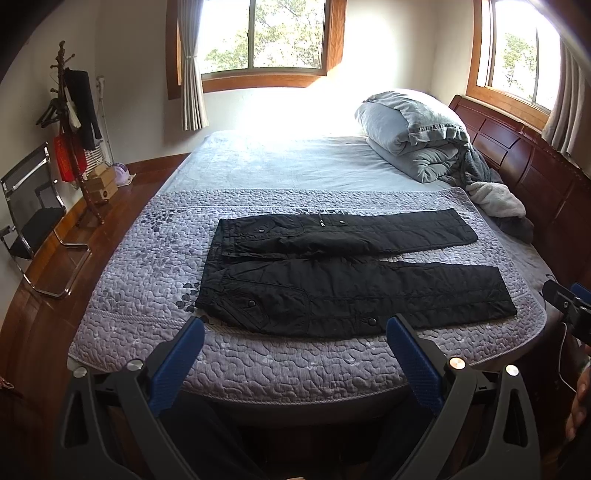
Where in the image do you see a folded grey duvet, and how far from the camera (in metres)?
(410, 129), 0.957 metres

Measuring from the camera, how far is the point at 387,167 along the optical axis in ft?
3.822

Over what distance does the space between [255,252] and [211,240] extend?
15.4cm

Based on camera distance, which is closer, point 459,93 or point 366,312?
point 366,312

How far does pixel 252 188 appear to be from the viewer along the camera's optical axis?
93.2 centimetres

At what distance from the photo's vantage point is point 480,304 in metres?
0.488

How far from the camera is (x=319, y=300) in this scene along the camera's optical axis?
50.6 cm

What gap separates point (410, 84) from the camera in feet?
5.509

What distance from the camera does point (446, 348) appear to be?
0.419m

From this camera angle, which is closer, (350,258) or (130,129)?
(350,258)

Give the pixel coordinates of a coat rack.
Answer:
[62, 92]

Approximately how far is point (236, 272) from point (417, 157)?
1.096 m

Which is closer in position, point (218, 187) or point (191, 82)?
point (218, 187)

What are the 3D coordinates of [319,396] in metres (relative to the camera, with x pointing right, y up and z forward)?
(0.047, -0.283, 0.372)

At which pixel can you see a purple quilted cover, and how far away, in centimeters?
(155, 266), 55.5 centimeters

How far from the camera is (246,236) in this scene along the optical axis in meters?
0.652

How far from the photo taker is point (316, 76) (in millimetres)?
1662

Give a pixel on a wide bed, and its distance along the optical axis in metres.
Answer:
(281, 163), 1.143 metres

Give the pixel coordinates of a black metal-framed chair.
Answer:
(30, 207)

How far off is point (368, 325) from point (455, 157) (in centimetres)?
121.0

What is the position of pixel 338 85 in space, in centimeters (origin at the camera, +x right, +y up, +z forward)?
(41.4, 159.1, 172.3)

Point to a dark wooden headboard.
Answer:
(525, 166)

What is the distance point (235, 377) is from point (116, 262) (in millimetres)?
530
